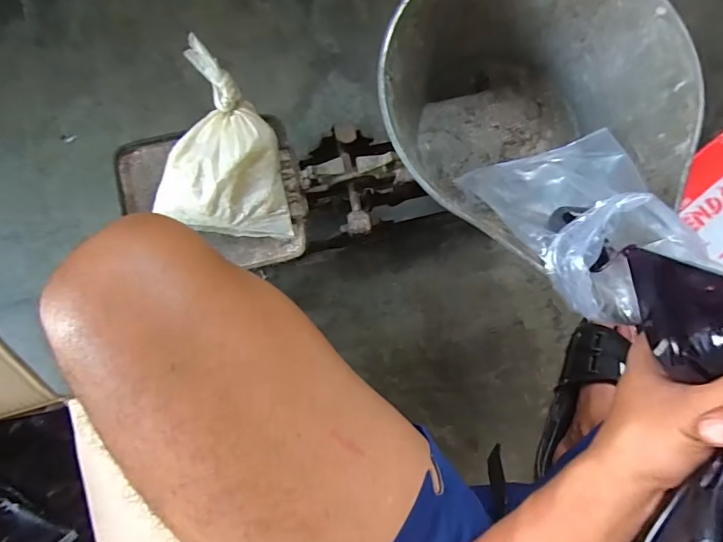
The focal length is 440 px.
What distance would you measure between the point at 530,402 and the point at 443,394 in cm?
12.0

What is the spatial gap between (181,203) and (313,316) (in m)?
0.233

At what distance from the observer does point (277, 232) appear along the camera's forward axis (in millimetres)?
447

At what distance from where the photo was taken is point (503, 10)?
16.08 inches

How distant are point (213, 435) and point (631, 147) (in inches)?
15.84

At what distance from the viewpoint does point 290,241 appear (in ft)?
1.505

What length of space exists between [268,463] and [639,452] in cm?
20.9

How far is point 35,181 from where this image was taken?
610 mm

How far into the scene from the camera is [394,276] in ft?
2.006

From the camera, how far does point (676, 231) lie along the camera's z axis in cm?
30.0

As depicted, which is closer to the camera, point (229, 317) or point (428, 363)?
point (229, 317)

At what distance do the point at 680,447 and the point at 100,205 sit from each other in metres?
0.700

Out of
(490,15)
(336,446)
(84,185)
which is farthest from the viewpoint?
(84,185)

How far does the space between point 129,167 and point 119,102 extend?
247 mm

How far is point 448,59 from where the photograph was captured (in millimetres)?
429

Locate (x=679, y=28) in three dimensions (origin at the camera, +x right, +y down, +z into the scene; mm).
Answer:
(254, -194, 354)

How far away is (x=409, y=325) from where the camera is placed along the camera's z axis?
0.610 metres

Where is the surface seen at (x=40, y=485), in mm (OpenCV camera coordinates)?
(-372, 248, 512)

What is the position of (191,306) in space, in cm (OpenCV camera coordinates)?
(-8.9, 1.9, 23.1)

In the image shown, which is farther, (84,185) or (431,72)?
(84,185)

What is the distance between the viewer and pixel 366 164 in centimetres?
43.1

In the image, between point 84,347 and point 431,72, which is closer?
point 84,347

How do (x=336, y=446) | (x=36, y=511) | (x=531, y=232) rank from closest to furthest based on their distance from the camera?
(x=336, y=446) < (x=531, y=232) < (x=36, y=511)
